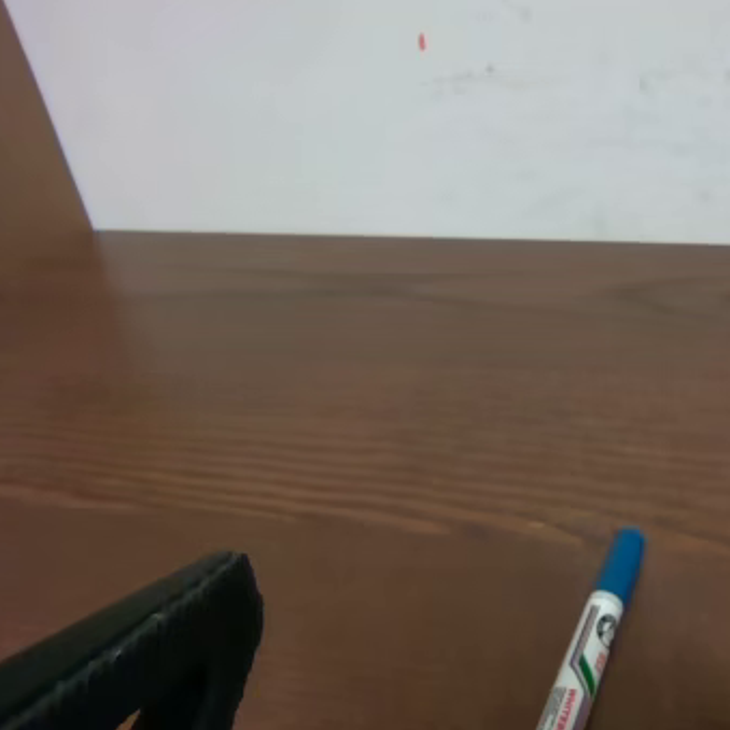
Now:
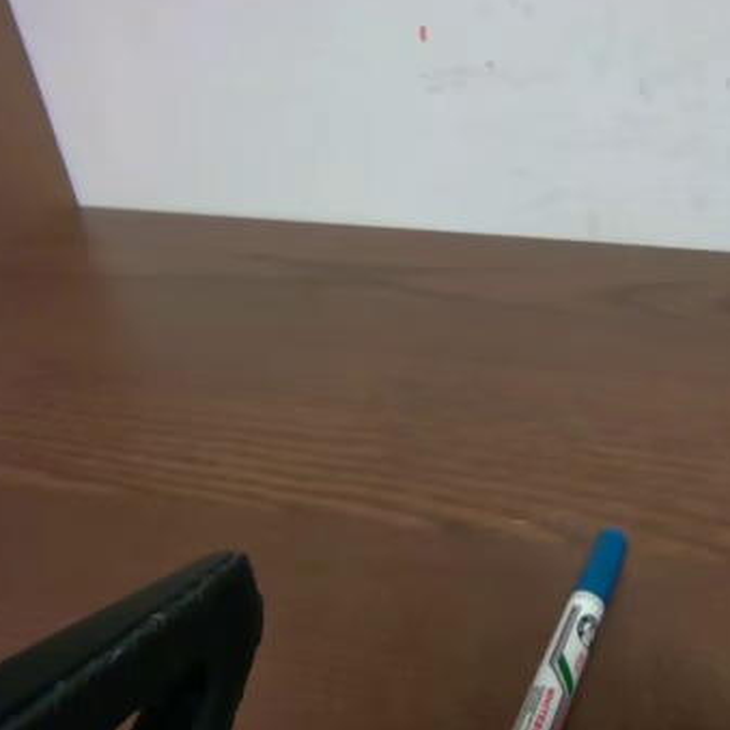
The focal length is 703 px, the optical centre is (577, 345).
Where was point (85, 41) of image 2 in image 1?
[90, 67]
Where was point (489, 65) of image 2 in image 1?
[489, 70]
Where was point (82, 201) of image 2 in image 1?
[97, 225]
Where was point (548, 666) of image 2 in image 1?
[568, 667]
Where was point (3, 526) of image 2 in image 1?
[28, 547]
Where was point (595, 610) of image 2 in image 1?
[614, 610]
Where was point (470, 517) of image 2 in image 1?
[486, 521]
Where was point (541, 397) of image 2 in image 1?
[553, 398]
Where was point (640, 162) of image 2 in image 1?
[644, 159]
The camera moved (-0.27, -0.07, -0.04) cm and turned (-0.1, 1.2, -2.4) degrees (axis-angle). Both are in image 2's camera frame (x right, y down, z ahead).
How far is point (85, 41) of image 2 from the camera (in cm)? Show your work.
Match in image 1: (90, 67)
Lens distortion: too large to triangulate
Estimated depth: about 59.6 cm
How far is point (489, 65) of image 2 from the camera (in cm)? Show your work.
Match in image 1: (489, 70)
Lens distortion: small
Without the rotation = (489, 70) rotated by (0.1, -1.2, 2.4) degrees = (486, 64)
Disparity in x = 486 - 489 = -3 px, too small to triangulate
Estimated depth: about 55.5 cm
